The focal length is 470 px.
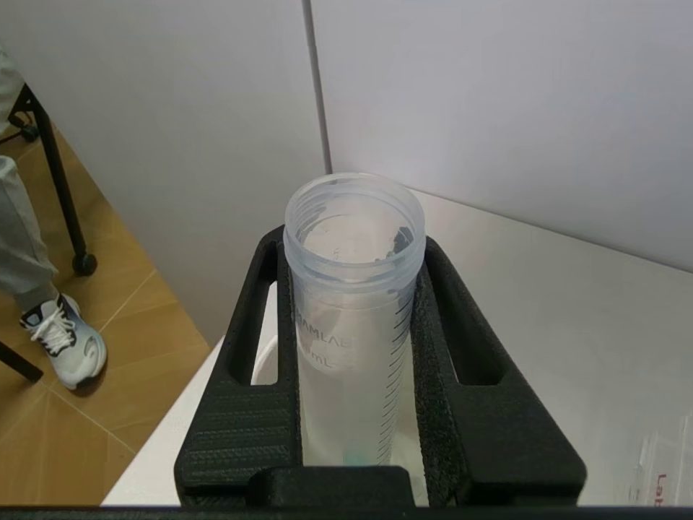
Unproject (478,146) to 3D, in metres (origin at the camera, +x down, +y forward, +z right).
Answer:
(-0.064, 0.268, 0.073)

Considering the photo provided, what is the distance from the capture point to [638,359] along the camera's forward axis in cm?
23.8

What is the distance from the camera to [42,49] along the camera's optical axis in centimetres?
44.9

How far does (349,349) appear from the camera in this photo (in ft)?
0.386

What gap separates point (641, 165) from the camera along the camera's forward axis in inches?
9.13

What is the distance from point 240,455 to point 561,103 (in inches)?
8.74

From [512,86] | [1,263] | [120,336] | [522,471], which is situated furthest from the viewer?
[120,336]

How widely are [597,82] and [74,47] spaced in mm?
438

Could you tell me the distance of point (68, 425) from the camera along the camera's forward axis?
1.031 metres

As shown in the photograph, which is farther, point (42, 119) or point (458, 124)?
point (42, 119)

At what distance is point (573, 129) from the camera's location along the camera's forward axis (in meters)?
0.233

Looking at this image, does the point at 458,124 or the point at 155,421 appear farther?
the point at 155,421

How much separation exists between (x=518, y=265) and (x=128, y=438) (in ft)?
3.317

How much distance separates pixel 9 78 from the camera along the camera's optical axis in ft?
3.109

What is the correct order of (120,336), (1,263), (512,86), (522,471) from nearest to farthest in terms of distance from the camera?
(522,471), (512,86), (1,263), (120,336)

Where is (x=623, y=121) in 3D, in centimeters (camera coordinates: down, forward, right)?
(-6.3, 22.0, 12.5)

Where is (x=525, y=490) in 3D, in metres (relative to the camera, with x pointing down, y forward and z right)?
(0.032, 0.066, 0.025)

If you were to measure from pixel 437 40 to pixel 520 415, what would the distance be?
0.204 meters

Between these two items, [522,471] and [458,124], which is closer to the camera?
[522,471]

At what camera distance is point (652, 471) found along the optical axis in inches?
8.37

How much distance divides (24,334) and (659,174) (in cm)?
142.6

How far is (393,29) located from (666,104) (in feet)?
0.414

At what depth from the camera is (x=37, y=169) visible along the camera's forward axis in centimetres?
160.8
